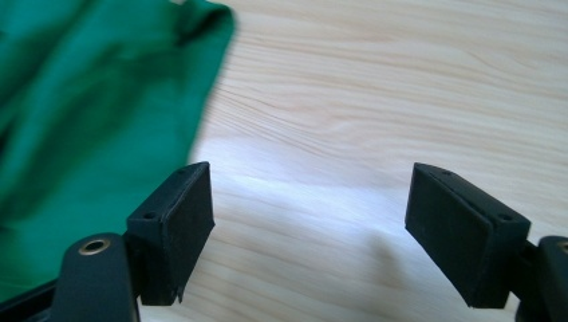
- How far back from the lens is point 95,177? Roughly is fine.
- Roughly 0.13 m
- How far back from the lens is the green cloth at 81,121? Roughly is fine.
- Roughly 0.16 m
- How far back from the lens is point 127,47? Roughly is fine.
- Roughly 0.18 m
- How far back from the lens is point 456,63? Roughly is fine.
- Roughly 0.16 m
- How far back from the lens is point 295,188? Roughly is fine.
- Roughly 0.13 m
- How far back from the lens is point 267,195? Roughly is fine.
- Roughly 0.13 m
